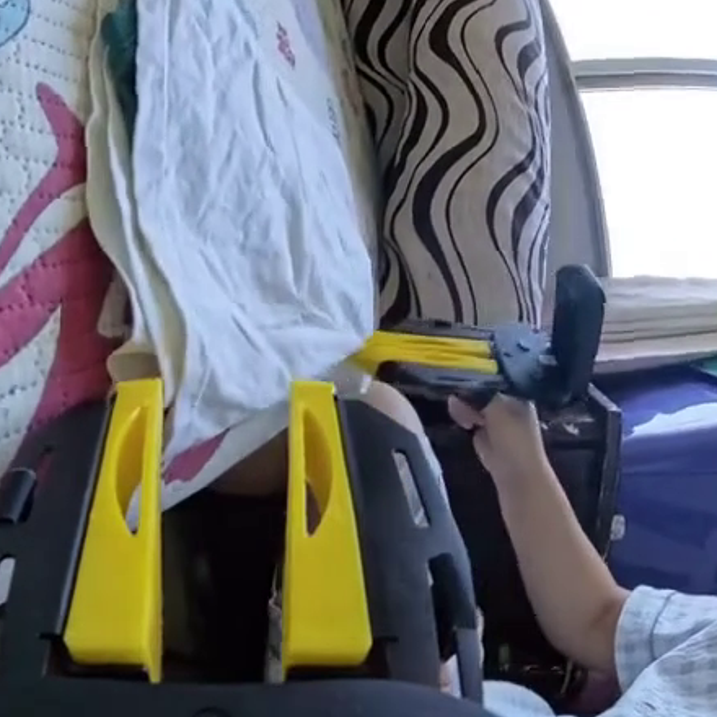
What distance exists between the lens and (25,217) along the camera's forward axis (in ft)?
0.37

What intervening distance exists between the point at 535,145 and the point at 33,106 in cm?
85.9

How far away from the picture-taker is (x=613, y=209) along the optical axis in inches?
53.51

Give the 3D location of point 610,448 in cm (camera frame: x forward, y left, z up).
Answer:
(65.1, -38.7, -12.8)

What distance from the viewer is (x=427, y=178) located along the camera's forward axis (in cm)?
70.7

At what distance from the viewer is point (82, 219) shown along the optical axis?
13.9 cm

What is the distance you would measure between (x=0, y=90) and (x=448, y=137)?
0.70m

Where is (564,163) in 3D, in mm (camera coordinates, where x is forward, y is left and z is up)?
(1145, -578, 508)

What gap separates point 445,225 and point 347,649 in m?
0.70

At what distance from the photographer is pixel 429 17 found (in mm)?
732

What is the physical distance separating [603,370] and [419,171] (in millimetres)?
621

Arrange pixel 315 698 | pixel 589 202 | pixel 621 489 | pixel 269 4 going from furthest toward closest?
1. pixel 589 202
2. pixel 621 489
3. pixel 269 4
4. pixel 315 698

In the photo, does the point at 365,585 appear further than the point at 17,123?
No

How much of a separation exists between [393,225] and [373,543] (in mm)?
719

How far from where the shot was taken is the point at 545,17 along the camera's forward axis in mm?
1109

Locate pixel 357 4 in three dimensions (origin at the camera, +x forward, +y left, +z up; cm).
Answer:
(86.2, -5.1, 78.4)

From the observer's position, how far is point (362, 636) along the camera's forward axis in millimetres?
64

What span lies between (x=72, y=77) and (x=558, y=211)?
124.1 centimetres

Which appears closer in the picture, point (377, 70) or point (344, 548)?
point (344, 548)

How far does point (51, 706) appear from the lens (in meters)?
0.04

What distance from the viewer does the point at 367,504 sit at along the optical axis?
0.285 ft

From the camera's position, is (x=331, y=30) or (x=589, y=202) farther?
(x=589, y=202)

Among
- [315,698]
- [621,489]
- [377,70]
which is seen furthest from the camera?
[377,70]
